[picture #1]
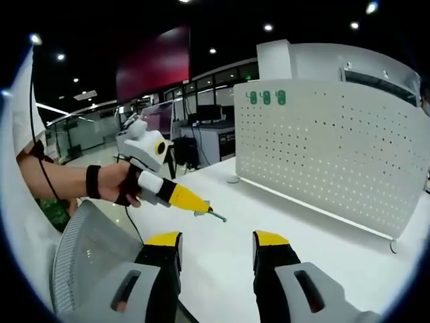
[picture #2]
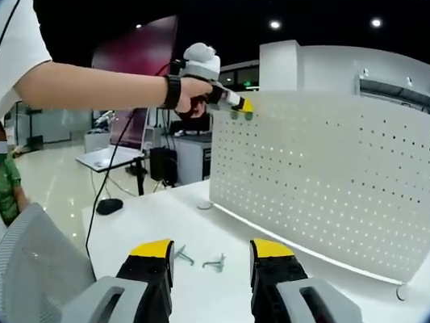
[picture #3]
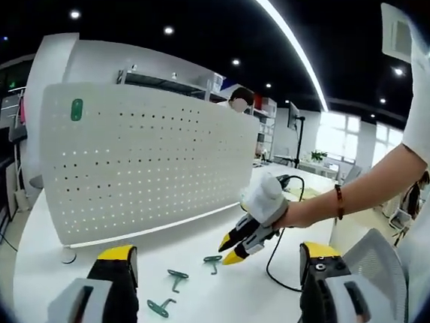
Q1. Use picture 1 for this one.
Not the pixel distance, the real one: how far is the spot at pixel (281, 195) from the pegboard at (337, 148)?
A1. It's about 0.25 m.

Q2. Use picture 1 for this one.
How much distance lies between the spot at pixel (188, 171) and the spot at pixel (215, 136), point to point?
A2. The distance is about 0.83 m.

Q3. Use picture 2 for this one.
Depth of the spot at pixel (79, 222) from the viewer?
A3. 1.42 m from the camera.

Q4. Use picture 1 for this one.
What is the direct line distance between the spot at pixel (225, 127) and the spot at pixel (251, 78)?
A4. About 1.97 m.

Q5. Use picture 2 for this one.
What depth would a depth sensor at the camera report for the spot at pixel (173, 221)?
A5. That's 0.47 m.

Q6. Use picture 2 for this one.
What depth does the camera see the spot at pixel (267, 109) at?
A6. Its depth is about 0.39 m.

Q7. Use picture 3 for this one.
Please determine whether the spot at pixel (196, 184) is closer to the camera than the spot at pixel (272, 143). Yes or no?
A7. yes

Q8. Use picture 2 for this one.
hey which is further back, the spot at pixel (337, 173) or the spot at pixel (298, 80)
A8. That's the spot at pixel (298, 80).

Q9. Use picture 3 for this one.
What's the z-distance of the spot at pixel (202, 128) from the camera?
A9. Around 0.45 m.

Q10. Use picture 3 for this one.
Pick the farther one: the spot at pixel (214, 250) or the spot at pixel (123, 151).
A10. The spot at pixel (214, 250) is the farther one.

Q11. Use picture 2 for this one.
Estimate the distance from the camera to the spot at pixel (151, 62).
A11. Its depth is about 0.60 m.

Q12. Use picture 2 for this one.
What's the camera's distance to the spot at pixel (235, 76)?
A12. It's 3.97 m away.

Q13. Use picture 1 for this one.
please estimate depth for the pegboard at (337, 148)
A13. The depth is 0.27 m.

